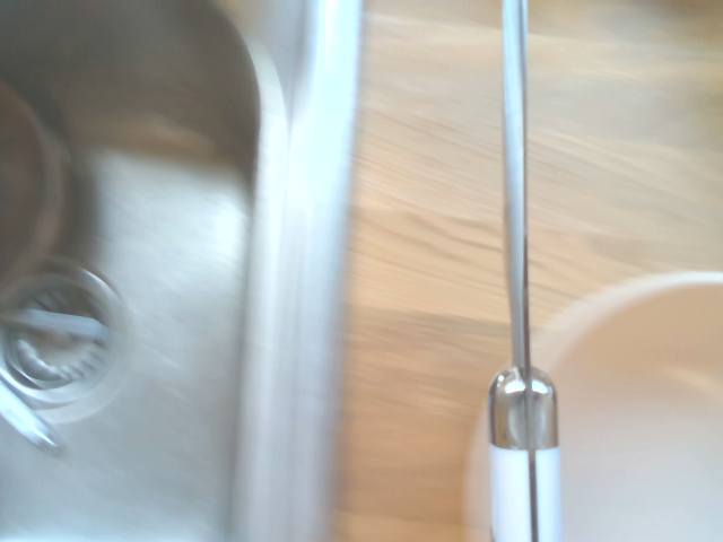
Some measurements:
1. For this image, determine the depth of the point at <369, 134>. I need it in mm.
385 mm.
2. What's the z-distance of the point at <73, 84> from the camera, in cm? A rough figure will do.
53 cm.
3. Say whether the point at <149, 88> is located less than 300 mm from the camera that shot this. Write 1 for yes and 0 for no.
0
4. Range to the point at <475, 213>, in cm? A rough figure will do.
38 cm.
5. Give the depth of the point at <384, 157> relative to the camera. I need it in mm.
384 mm.
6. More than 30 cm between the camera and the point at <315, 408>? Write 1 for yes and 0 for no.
1
